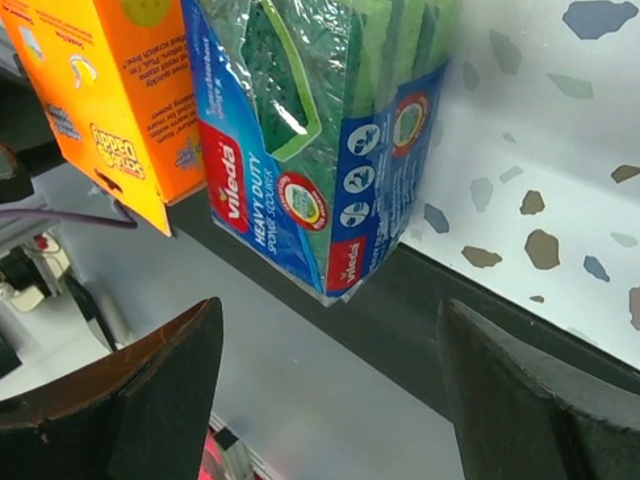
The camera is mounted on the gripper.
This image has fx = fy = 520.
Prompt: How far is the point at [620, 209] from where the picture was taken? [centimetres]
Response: 17.1 centimetres

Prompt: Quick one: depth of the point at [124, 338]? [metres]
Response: 0.868 metres

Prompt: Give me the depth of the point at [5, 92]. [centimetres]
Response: 29.3 centimetres

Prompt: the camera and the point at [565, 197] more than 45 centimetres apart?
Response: no

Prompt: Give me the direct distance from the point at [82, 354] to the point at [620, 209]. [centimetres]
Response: 313.6 centimetres

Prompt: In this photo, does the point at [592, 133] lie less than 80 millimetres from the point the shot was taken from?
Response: no

